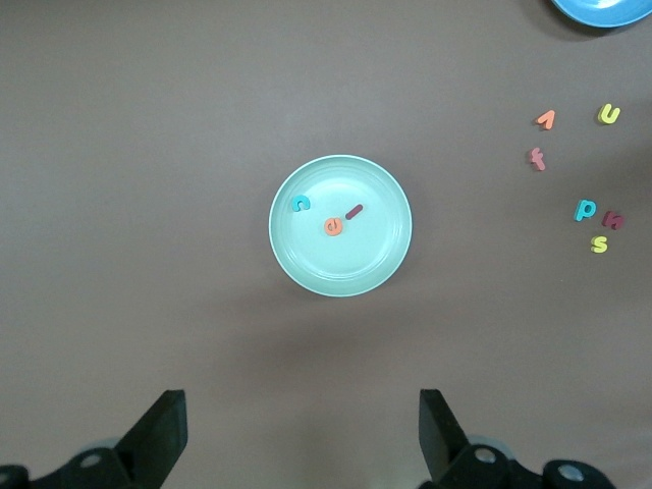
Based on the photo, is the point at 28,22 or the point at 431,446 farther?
the point at 28,22

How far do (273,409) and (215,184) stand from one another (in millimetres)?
351

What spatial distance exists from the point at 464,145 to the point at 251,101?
0.30 m

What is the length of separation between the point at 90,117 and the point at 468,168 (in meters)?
0.53

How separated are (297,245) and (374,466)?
0.38 m

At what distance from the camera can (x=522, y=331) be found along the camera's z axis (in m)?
0.60

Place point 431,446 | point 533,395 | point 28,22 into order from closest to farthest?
point 431,446 < point 28,22 < point 533,395

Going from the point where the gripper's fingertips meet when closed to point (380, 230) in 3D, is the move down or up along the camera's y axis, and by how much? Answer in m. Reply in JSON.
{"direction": "up", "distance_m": 0.088}

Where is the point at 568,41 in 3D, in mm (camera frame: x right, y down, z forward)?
(331, -287, 541)

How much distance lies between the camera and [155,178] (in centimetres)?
55.1

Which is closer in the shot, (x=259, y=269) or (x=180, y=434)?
(x=180, y=434)

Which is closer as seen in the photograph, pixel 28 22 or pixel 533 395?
pixel 28 22

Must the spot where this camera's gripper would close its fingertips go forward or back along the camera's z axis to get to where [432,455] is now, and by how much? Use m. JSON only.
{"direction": "back", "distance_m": 0.032}

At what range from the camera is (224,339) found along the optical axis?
0.59m

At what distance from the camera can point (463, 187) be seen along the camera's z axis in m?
0.57

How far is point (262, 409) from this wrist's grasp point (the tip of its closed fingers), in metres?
0.49

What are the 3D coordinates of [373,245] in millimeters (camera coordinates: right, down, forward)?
(63, -6, 569)

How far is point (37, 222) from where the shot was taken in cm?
55.6

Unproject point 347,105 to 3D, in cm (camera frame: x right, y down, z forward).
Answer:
(2.6, -19.9, 54.5)

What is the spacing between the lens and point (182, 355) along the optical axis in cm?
59.2

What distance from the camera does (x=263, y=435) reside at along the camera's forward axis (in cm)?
61.7

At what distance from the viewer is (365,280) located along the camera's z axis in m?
0.57

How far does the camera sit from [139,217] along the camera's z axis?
55.9 centimetres

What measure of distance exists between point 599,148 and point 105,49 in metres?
0.70

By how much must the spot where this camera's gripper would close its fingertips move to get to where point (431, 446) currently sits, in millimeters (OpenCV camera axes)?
(45, 5, -31)

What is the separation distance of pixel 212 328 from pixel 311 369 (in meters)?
0.16

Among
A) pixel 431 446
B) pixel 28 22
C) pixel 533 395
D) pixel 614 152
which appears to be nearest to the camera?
pixel 431 446
